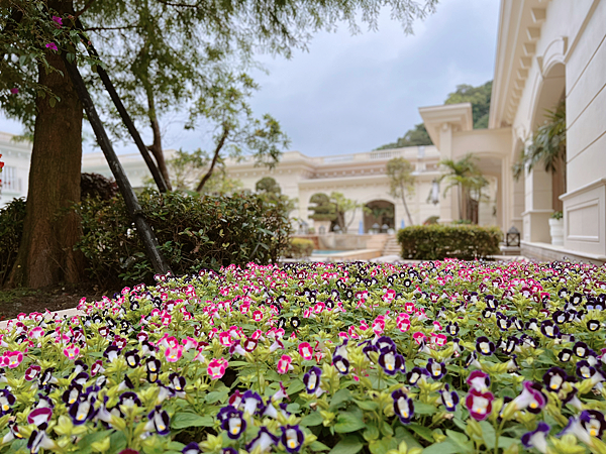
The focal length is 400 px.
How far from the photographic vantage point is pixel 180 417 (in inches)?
47.6

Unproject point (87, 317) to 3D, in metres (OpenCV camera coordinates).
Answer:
(-1.27, 0.53, 2.37)

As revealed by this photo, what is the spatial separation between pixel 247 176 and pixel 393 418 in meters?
31.6

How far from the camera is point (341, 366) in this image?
1.27 meters

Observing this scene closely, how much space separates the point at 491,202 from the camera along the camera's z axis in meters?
27.1

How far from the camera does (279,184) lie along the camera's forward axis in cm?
3128

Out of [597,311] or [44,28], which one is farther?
[44,28]

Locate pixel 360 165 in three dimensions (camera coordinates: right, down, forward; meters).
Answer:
(4.51, -4.83, 31.75)

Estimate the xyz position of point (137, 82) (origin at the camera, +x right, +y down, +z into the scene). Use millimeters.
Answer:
(-2947, -2586, 7172)

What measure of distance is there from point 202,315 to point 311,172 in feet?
101

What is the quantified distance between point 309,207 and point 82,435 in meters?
28.9

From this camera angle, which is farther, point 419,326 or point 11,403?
point 419,326

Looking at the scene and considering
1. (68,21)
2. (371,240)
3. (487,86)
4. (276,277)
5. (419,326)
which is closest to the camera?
(419,326)

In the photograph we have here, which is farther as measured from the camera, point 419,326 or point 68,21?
point 68,21

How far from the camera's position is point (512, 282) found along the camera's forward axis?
2.73 meters

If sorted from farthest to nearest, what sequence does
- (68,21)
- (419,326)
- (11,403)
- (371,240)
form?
(371,240)
(68,21)
(419,326)
(11,403)

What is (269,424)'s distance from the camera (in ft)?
3.42

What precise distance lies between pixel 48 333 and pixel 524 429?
7.11ft

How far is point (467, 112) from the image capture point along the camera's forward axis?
15.8 m

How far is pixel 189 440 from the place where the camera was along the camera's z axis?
1.30 meters

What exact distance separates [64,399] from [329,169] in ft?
106

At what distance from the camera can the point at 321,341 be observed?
5.65 ft

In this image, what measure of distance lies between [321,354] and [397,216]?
91.6 feet
